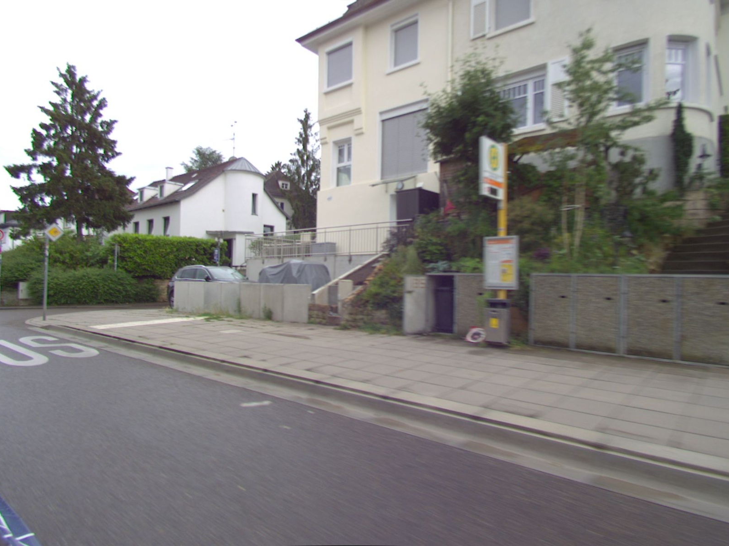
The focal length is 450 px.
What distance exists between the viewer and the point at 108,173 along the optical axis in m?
28.4

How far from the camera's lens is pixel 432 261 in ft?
36.4

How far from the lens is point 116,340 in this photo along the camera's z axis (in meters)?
9.19

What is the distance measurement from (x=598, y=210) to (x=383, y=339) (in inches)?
209

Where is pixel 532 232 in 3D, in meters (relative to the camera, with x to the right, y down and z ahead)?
(3.60, -0.85, 9.88)

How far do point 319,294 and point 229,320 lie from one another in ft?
10.3

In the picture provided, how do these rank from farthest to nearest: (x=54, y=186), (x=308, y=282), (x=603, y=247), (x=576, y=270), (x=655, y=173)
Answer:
(x=54, y=186) > (x=308, y=282) > (x=655, y=173) > (x=603, y=247) > (x=576, y=270)

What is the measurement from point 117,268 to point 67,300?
2.85m

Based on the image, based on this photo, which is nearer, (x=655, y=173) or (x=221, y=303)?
(x=655, y=173)

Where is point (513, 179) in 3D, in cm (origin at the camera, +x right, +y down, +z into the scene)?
(350, -215, 1085)

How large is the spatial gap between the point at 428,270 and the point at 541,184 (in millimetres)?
3189

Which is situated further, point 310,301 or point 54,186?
point 54,186

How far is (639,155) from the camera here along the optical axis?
33.2 feet

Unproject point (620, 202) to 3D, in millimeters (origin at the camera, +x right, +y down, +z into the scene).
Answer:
(6307, -1701, 11457)

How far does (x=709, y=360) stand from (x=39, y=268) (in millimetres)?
26933

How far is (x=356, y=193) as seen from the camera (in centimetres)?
1722

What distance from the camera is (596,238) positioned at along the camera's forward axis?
904cm

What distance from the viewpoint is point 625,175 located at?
38.5ft

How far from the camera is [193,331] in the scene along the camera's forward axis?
35.2 ft

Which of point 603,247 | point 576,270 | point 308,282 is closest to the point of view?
point 576,270

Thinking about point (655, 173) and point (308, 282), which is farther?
point (308, 282)

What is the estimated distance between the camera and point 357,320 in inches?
410

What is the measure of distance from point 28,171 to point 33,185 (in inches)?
32.6
